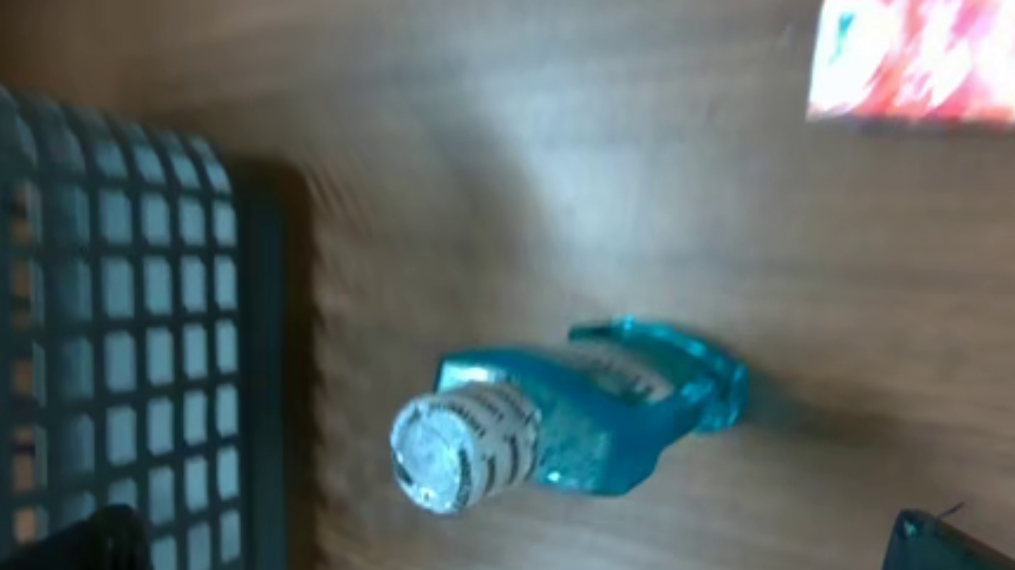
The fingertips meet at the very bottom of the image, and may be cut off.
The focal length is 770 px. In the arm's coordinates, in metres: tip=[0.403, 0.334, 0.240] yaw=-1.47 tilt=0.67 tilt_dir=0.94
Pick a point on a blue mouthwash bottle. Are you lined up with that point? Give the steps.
Blue mouthwash bottle: at (561, 415)
Spot straight below the gripper: (830, 349)
Offset right in the picture ≈ -0.053 m
Offset up in the picture ≈ -0.010 m
Picture right, in the arm's axes = (cos(yaw), sin(yaw)) = (cos(-1.47), sin(-1.47)) = (0.101, -0.995)
Picture up, in the arm's axes = (-sin(yaw), cos(yaw)) = (0.995, 0.101)
Move = offset right × picture right + offset up × picture up = -0.053 × (0.101, -0.995) + (-0.010) × (0.995, 0.101) = (-0.015, 0.052) m
Target = tip + move = (0.403, 0.334) + (-0.015, 0.052) = (0.388, 0.386) m
Distance to move = √((-0.015)² + 0.052²) = 0.054 m
Lined up (within 0.02 m)? 0.054 ≥ 0.02, so no
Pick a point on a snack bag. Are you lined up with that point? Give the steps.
Snack bag: at (933, 38)
Spot straight below the gripper: (830, 349)
Offset right in the picture ≈ 0.039 m
Offset up in the picture ≈ 0.113 m
Picture right, in the arm's axes = (cos(yaw), sin(yaw)) = (cos(-1.47), sin(-1.47)) = (0.101, -0.995)
Picture up, in the arm's axes = (-sin(yaw), cos(yaw)) = (0.995, 0.101)
Move = offset right × picture right + offset up × picture up = 0.039 × (0.101, -0.995) + 0.113 × (0.995, 0.101) = (0.116, -0.027) m
Target = tip + move = (0.403, 0.334) + (0.116, -0.027) = (0.519, 0.307) m
Distance to move = √(0.116² + (-0.027)²) = 0.119 m
Lined up (within 0.02 m)? 0.119 ≥ 0.02, so no
